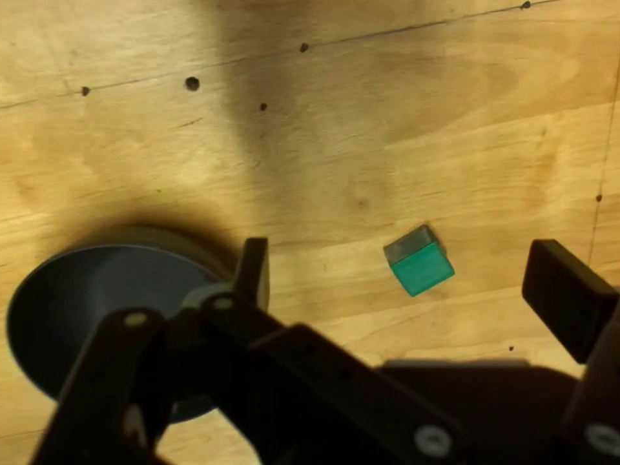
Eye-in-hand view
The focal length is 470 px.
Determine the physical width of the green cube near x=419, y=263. 40 millimetres.
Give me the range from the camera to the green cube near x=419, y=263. 366 millimetres.
